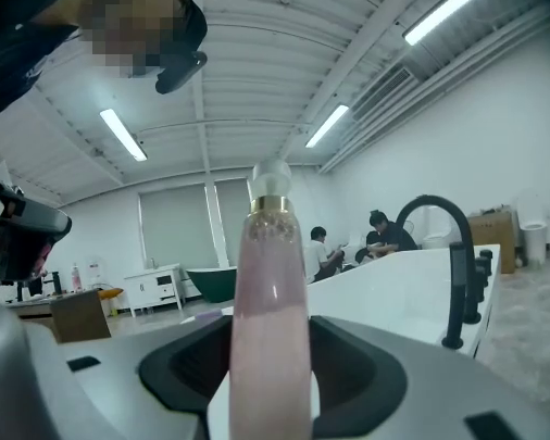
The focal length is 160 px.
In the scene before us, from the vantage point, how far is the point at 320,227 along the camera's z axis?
7.179 ft

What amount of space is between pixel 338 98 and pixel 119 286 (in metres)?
5.431

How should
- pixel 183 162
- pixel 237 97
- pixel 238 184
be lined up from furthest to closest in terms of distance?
pixel 238 184
pixel 183 162
pixel 237 97

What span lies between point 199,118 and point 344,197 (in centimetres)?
366.6

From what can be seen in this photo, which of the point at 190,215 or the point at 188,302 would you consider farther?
the point at 190,215

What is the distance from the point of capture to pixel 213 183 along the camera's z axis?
3.685 meters

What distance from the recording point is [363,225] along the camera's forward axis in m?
3.709

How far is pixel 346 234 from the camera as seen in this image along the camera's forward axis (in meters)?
4.278

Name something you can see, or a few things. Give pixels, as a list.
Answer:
- bottle [270, 344]

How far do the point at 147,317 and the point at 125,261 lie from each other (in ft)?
4.440

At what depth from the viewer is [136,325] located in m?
1.822

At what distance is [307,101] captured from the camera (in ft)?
7.726

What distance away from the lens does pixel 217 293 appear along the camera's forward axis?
2607 millimetres

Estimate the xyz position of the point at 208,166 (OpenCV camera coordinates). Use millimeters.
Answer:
(-1399, -1149, 3300)

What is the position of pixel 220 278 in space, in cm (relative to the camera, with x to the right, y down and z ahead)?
(-93.2, 98.4, 257.9)

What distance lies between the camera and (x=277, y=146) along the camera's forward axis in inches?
138.29

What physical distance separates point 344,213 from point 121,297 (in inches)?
223.26
